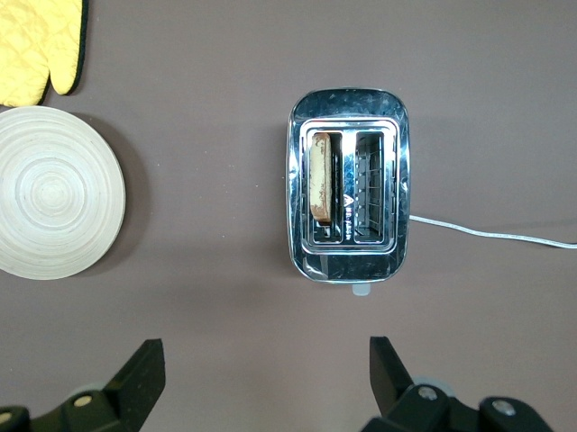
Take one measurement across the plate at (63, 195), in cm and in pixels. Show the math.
Actual size ≈ 29.2 cm
Edges: (62, 112), (62, 277)
Size in the image = 277 - 112 = 165 px
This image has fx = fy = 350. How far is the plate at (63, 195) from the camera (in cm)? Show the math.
Distance = focal length × actual size / size in the image = 350 × 29.2 / 165 = 61.9 cm
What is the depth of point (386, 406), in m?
0.123
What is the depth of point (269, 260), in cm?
63.3
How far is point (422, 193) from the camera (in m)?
0.609
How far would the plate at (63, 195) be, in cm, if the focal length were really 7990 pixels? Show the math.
Distance = focal length × actual size / size in the image = 7990 × 29.2 / 165 = 1414.0 cm
